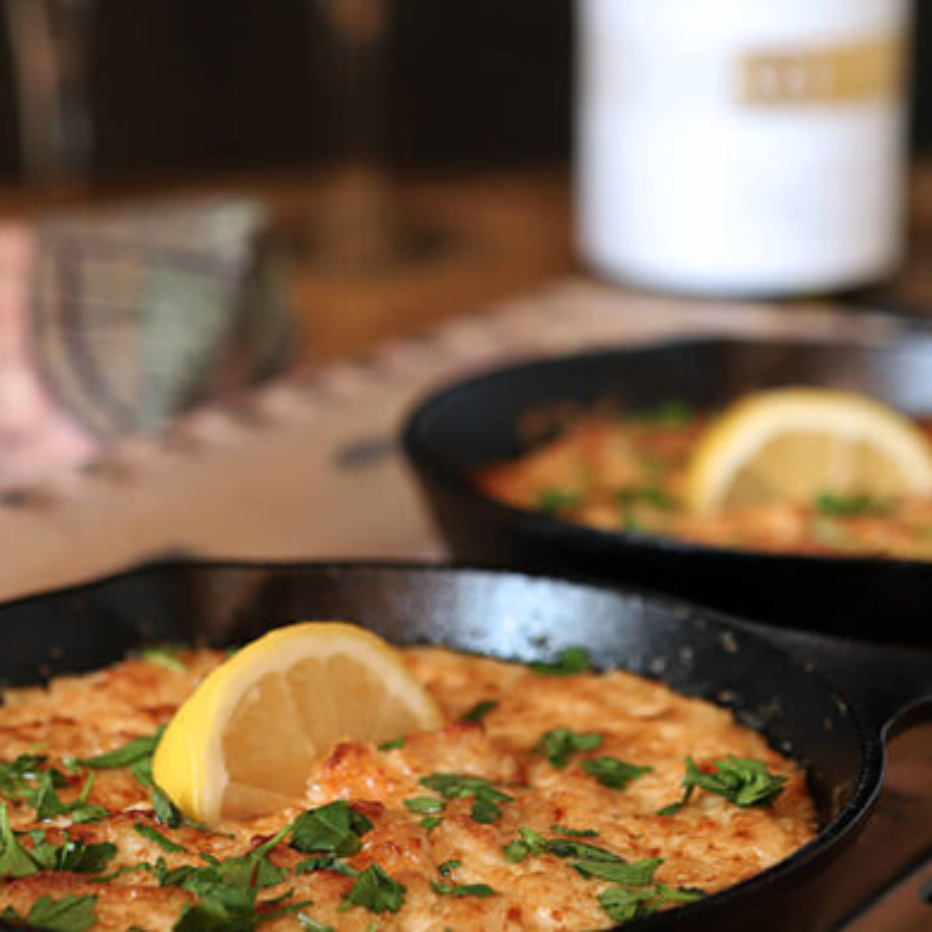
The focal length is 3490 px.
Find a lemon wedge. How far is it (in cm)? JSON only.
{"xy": [285, 718], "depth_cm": 55.1}
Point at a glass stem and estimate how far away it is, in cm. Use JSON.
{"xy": [354, 89], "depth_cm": 94.7}
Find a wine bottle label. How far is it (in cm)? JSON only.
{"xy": [746, 65], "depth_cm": 79.7}
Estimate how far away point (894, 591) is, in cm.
58.7
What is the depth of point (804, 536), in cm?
63.5
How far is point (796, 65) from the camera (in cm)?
79.8
